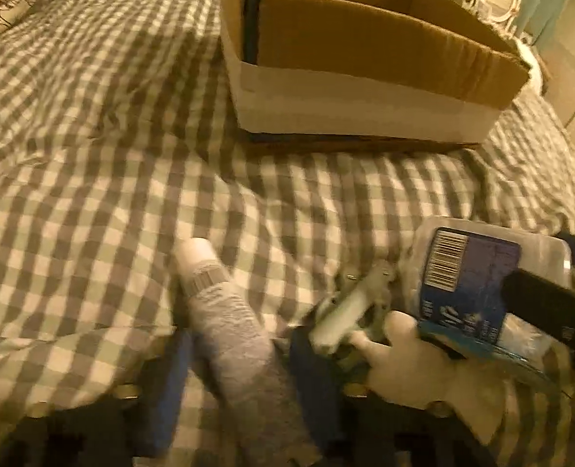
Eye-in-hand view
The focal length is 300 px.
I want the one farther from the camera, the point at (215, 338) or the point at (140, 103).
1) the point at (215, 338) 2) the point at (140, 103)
2
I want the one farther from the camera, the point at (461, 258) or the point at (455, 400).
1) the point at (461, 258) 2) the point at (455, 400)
1
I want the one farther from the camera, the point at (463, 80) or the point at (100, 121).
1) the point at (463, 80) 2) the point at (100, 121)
2
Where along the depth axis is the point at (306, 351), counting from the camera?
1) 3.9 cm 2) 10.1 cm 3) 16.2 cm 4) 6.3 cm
2
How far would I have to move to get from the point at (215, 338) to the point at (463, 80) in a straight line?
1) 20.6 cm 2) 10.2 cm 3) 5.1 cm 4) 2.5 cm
1
